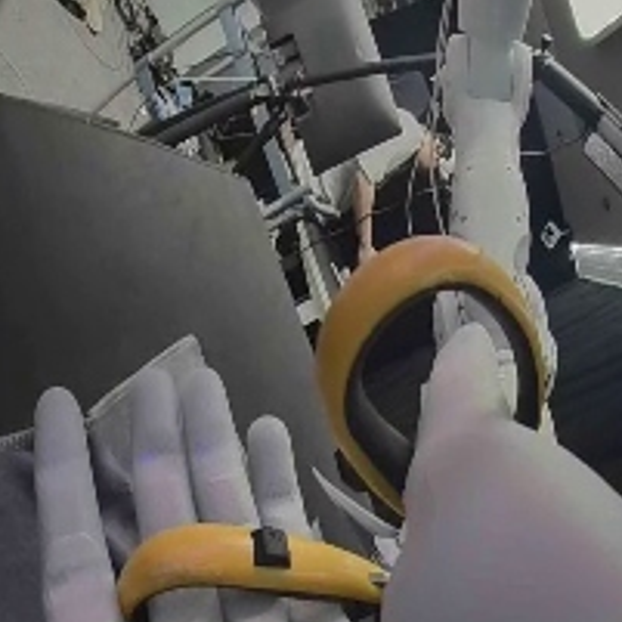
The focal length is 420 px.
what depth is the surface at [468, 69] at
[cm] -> Approximately 48.4 cm.
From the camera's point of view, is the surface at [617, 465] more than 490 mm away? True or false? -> True
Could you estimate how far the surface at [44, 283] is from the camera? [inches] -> It's about 9.2 in away.
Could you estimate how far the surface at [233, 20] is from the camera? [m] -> Maybe 1.348 m.
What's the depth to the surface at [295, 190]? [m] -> I'd say 1.388 m.
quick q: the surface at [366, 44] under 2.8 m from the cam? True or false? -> True
